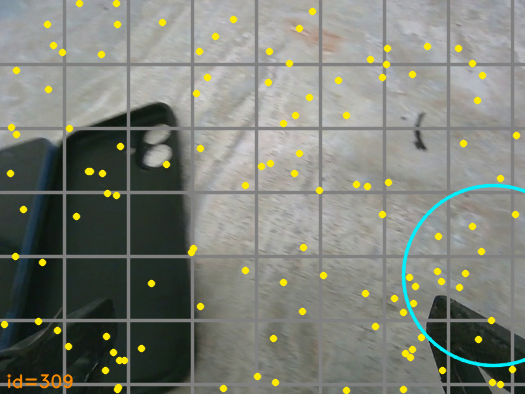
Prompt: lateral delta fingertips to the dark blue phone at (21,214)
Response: left by 127 mm

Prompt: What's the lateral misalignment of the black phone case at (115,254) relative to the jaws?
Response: left by 73 mm

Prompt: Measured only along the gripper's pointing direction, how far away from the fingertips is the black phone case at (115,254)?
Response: about 52 mm

